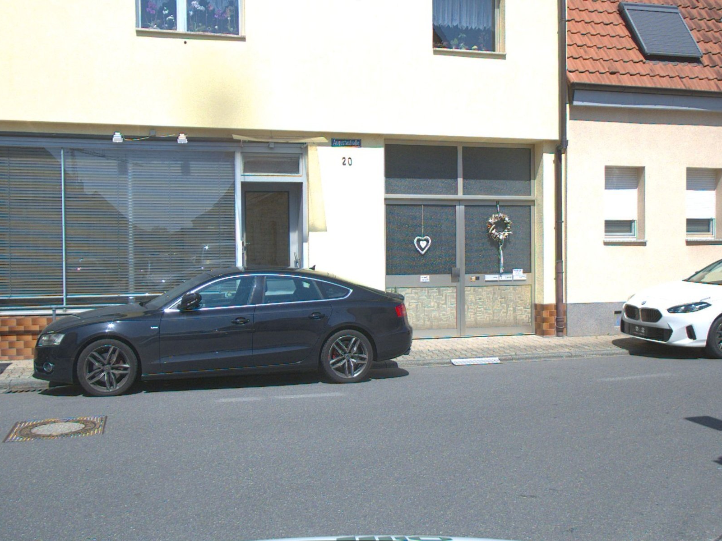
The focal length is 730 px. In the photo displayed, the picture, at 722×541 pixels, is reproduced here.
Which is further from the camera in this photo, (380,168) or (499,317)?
(499,317)

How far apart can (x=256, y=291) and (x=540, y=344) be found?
18.1 ft

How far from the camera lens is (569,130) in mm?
12793

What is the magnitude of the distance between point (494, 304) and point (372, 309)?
442 cm

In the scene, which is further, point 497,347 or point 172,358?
point 497,347

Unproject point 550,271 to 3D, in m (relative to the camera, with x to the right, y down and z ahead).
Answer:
(3.34, 0.02, 12.86)

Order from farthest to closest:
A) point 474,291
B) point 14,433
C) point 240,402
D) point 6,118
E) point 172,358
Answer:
1. point 474,291
2. point 6,118
3. point 172,358
4. point 240,402
5. point 14,433

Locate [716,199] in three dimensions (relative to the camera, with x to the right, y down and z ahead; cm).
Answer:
(677, -128, 1391)

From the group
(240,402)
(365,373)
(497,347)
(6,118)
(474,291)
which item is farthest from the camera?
(474,291)

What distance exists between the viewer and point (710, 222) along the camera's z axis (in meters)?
13.9

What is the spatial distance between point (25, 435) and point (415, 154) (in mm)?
7974

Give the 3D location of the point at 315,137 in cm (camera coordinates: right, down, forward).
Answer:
(-74, -204, 1168)

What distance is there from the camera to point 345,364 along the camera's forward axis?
8.93 meters

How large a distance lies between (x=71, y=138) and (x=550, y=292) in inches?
324

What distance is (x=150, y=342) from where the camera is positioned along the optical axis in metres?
8.22

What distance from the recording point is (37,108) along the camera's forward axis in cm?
1047

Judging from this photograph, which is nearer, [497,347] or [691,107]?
[497,347]

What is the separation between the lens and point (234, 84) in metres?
11.2

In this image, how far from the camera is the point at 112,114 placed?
35.2ft

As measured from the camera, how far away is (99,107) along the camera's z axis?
35.0 ft

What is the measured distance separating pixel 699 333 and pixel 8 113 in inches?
410

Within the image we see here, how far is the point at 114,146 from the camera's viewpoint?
10943mm

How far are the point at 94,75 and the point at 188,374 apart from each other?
4.90 metres
